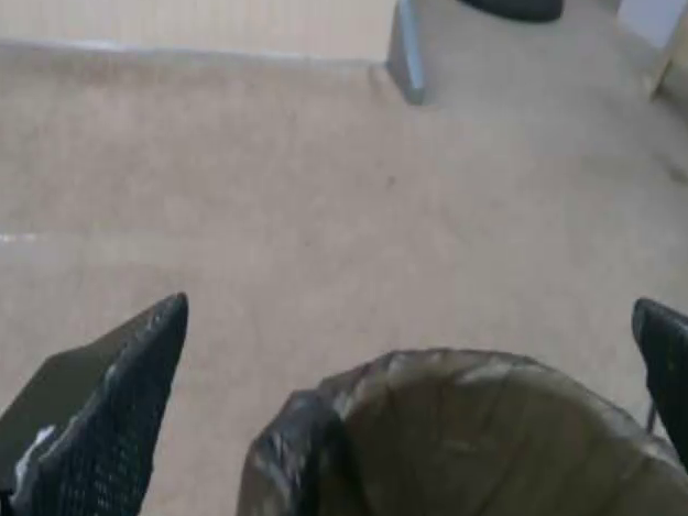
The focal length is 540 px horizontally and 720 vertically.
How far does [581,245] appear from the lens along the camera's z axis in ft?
2.837

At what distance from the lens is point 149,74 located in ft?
3.218

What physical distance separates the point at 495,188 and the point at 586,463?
2.187ft

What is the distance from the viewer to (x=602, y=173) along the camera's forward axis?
3.389 ft

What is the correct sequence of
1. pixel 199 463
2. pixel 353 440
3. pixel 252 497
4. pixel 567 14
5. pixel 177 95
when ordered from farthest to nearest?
1. pixel 567 14
2. pixel 177 95
3. pixel 199 463
4. pixel 353 440
5. pixel 252 497

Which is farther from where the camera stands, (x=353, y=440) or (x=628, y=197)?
(x=628, y=197)

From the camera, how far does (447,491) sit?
13.18 inches

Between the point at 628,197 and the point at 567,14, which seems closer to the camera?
the point at 628,197

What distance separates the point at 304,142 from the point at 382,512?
0.658m

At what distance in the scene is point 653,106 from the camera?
4.238ft

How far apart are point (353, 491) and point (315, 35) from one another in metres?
0.904

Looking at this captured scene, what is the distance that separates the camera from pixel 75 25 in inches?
38.37

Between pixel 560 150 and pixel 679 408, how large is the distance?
1.044 metres

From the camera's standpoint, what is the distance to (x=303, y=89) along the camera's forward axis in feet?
3.423

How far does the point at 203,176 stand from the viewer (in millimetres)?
816

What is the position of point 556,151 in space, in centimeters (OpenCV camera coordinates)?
(41.4, -15.4, 106.0)

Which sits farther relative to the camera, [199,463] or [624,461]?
[199,463]

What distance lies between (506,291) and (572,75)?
737 millimetres

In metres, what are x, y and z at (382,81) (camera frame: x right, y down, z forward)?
(0.080, -0.266, 1.122)

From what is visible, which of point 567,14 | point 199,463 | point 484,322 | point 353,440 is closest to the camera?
point 353,440

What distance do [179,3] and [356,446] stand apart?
2.912 ft

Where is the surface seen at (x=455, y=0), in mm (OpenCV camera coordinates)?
(305, -525, 1516)

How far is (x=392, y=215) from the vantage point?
2.728 feet
